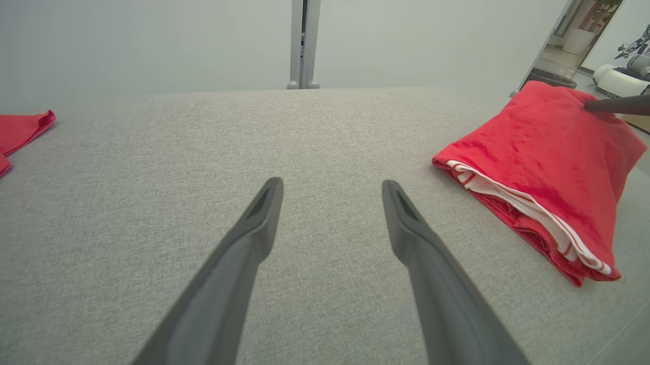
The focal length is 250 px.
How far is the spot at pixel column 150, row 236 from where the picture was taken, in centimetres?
18.0 cm
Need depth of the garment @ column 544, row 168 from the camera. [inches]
9.9 in
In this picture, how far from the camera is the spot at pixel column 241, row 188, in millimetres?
226 mm
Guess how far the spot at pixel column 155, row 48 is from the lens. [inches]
24.1 in
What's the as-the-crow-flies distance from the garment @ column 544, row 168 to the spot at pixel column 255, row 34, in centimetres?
70.7 cm
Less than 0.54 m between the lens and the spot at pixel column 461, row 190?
Yes
